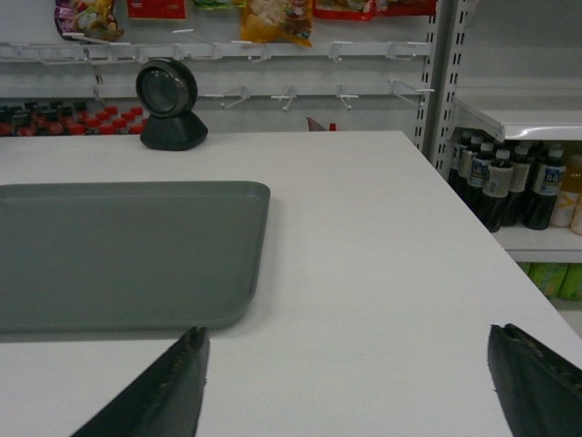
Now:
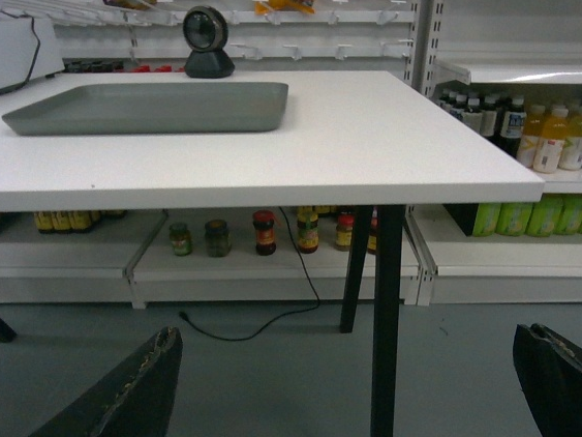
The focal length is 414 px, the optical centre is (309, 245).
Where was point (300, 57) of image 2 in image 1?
[295, 96]
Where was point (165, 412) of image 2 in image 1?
on the gripper
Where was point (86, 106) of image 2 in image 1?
out of view
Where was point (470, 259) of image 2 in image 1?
hidden
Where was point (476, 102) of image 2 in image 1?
[506, 154]
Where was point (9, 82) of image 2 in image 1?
out of view
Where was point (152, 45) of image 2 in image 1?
[120, 82]
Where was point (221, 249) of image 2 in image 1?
hidden
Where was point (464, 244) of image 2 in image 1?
hidden
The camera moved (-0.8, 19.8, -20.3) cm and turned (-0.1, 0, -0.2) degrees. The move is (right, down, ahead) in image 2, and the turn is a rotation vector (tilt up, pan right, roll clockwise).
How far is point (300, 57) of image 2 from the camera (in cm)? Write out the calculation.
In image 1: (295, 96)
Lens distortion: small
Without the rotation = (295, 96) rotated by (0.1, 0, 0.2) degrees = (296, 95)
Parallax in y = 95 - 57 = 38 px
Pixels from centre = 95 - 245 = -150 px
Depth = (focal length · move down - pixels from centre · move ahead) / parallax = (414 · 19.8 - (-150) · (-20.3)) / 38 = (8197.2 - 3045) / 38 = 5152.2 / 38 = 135.6 cm
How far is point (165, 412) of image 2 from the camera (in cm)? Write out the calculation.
In image 1: it moves with the camera, so can't triangulate
Depth ≈ 9.1 cm
